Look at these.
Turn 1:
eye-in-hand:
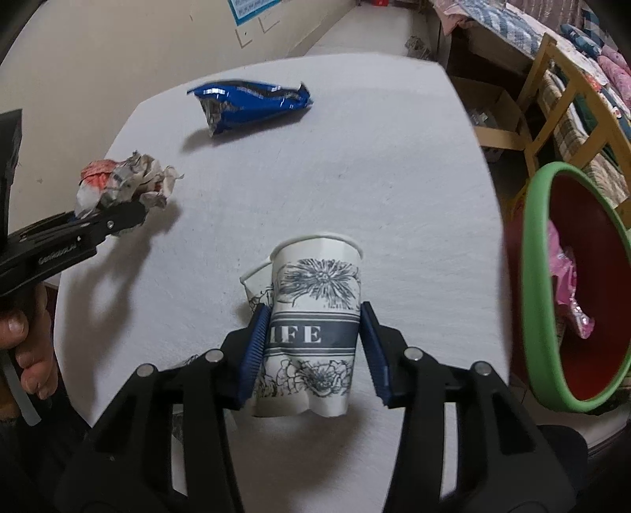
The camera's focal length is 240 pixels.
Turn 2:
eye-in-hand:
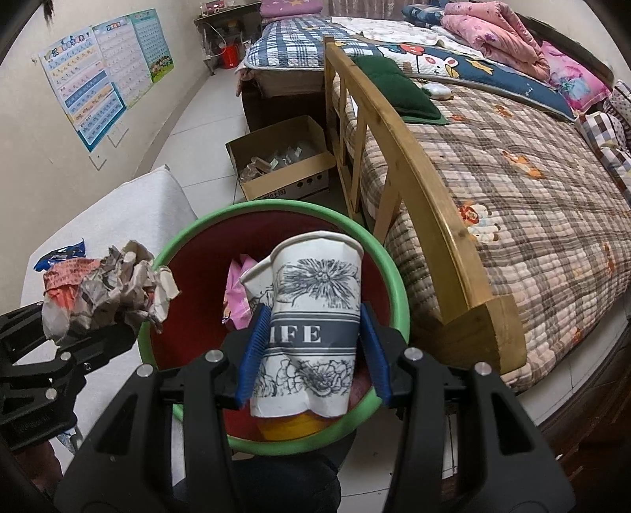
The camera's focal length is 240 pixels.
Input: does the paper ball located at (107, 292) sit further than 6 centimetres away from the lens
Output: yes
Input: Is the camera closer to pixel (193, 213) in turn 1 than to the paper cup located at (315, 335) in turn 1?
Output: no
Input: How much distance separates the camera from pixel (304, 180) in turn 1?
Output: 19.4 centimetres
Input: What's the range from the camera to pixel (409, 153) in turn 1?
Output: 18.9 centimetres
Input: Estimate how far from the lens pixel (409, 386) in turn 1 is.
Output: 6.4 centimetres
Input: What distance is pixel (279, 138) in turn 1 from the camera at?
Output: 21.6 centimetres
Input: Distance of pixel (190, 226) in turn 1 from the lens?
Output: 19.7 centimetres
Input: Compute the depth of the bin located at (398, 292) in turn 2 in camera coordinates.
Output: 17.6 centimetres
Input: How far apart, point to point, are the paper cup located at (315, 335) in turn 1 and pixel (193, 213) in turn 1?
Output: 16.8 centimetres
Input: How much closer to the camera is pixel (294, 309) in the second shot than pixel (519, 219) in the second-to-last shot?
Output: 4.3 centimetres
